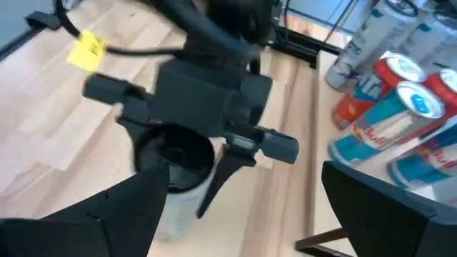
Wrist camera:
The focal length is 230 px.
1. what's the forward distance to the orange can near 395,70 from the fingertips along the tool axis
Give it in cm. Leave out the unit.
20.8
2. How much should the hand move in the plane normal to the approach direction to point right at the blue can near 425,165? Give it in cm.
right by 25.5; down by 9.7
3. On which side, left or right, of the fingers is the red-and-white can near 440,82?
right
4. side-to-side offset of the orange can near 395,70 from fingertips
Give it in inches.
right by 8.2
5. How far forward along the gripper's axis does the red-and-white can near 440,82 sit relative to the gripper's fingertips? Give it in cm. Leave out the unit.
21.7
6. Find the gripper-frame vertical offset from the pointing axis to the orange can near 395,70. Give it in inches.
up by 0.9
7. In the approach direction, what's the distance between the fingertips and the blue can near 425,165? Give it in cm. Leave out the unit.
17.4
